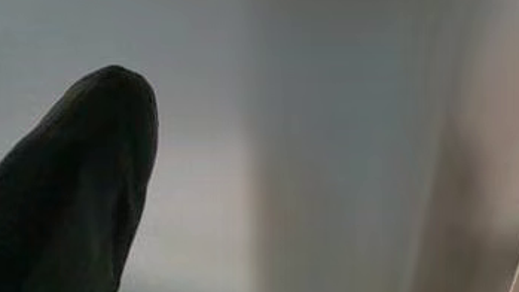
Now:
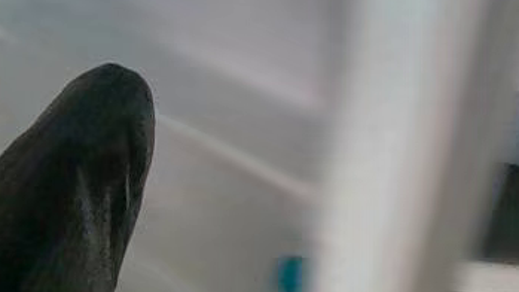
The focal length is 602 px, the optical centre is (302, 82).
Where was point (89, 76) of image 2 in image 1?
on the gripper
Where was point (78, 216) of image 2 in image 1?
on the gripper
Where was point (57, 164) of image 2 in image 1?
on the gripper
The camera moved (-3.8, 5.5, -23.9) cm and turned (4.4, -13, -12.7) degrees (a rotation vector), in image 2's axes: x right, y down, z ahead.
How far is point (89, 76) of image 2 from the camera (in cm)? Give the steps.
Match in image 1: it moves with the camera, so can't triangulate
Estimated depth ~ 9.5 cm
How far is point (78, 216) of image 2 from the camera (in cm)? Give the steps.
Match in image 1: it moves with the camera, so can't triangulate
Estimated depth ~ 7.1 cm
